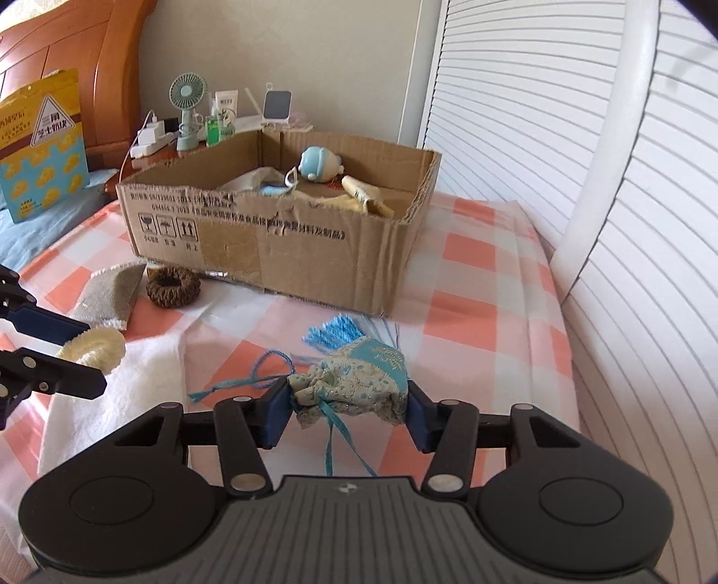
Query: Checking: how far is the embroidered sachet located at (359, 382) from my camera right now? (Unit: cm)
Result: I'd say 12.5 centimeters.
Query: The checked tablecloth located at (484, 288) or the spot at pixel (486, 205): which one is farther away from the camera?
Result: I'd go with the spot at pixel (486, 205).
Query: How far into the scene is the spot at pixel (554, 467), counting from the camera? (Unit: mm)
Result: Close to 54 millimeters.
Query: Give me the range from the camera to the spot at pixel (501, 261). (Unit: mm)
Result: That's 321 millimeters.
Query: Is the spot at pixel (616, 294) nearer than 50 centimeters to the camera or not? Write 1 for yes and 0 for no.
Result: 1
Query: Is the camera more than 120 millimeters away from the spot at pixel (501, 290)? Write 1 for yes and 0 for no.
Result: 1
